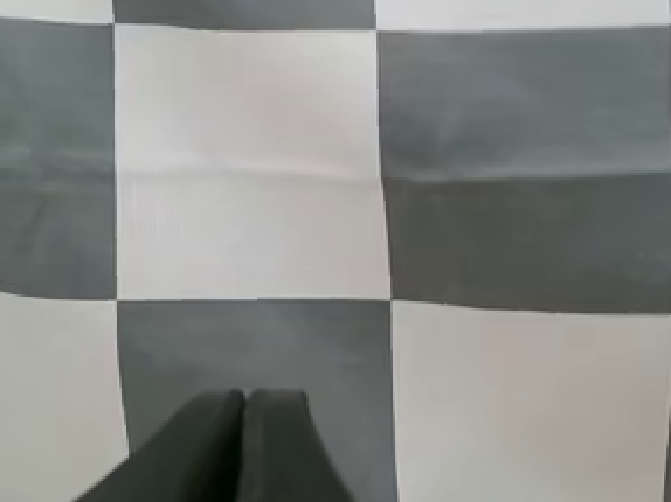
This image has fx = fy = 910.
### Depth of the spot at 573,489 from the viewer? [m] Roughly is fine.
0.53 meters.

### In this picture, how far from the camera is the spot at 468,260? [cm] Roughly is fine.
Somewhere near 51 centimeters.

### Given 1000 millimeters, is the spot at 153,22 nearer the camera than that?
Yes.

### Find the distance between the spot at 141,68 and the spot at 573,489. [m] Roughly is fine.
Just about 0.34 meters.

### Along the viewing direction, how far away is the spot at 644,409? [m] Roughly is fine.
Looks like 0.51 meters.

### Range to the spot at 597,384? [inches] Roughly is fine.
20 inches from the camera.

